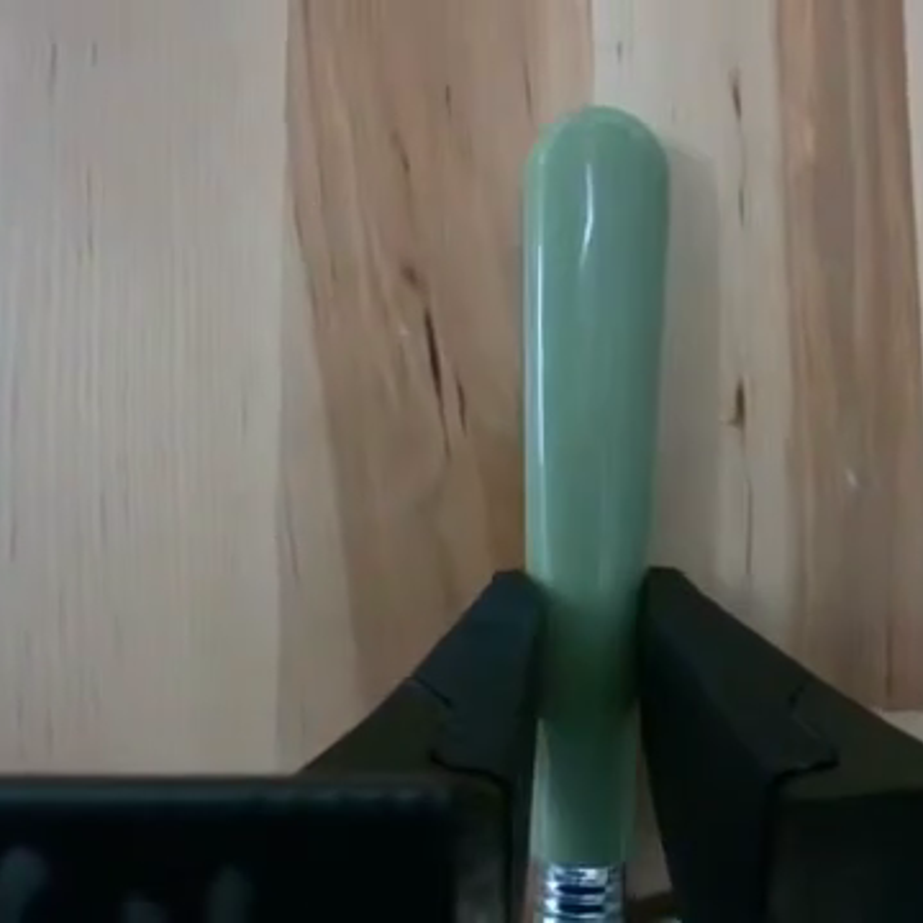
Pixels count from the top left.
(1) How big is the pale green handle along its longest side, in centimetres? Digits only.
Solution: 8.6
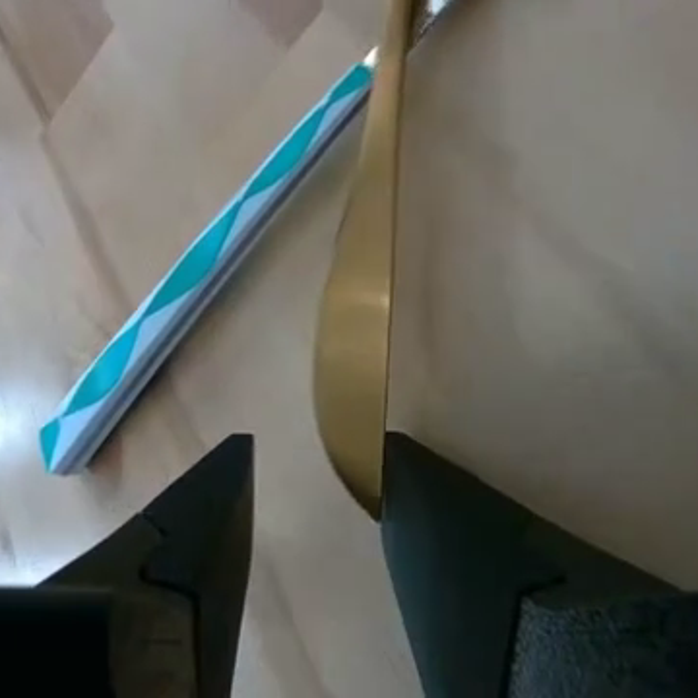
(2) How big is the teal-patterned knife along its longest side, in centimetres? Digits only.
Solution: 10.7
